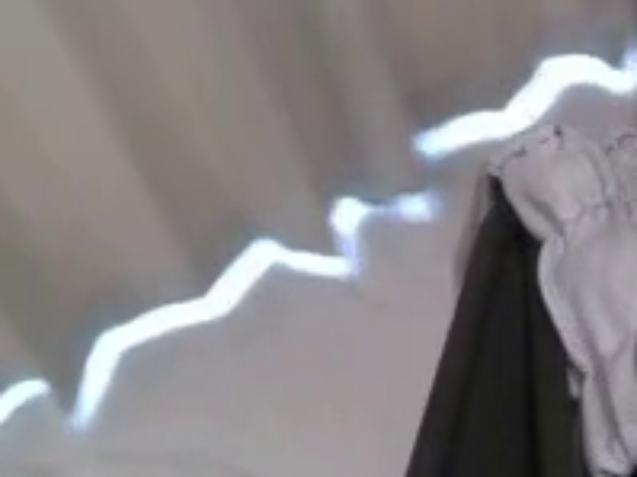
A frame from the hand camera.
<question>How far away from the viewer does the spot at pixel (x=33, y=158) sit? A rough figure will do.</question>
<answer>~1.4 metres</answer>
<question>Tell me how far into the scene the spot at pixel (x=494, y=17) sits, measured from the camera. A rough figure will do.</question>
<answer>~1.6 metres</answer>
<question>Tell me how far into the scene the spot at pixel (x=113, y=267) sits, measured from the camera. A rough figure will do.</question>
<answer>~1.5 metres</answer>
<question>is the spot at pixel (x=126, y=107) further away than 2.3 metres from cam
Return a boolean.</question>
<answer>false</answer>
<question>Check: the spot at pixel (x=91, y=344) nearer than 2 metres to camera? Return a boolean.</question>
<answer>true</answer>
